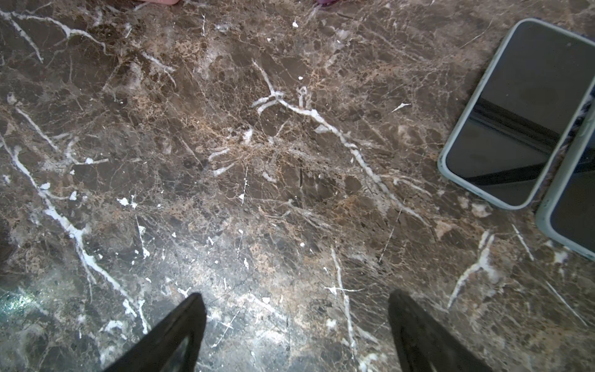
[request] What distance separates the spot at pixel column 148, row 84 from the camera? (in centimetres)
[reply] About 23.2 cm
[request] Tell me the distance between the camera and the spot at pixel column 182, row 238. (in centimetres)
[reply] About 20.8 cm
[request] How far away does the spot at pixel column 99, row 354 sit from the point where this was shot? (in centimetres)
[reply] About 20.6 cm
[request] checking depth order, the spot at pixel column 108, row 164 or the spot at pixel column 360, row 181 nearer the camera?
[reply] The spot at pixel column 360, row 181
